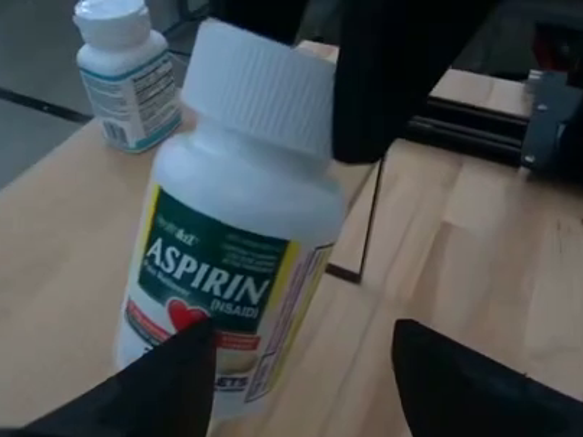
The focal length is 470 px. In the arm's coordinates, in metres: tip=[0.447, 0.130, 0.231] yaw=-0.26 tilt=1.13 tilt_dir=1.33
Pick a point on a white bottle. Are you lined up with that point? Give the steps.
White bottle: at (124, 58)
Spot straight below the gripper: below the image
Gap right in the image ≈ -0.091 m
Gap up in the image ≈ 0.196 m
Image right, in the arm's axes = (cos(yaw), sin(yaw)) = (cos(-0.26), sin(-0.26)) = (0.966, -0.257)
Image up, in the arm's axes = (-sin(yaw), cos(yaw)) = (0.257, 0.966)
Move = gap right × image right + gap up × image up = -0.091 × (0.966, -0.257) + 0.196 × (0.257, 0.966) = (-0.038, 0.213) m
Goal = tip + move = (0.447, 0.130) + (-0.038, 0.213) = (0.409, 0.343) m
Length of the move = √((-0.038)² + 0.213²) = 0.216 m
Lined up (within 0.02 m)? 0.216 ≥ 0.02, so no
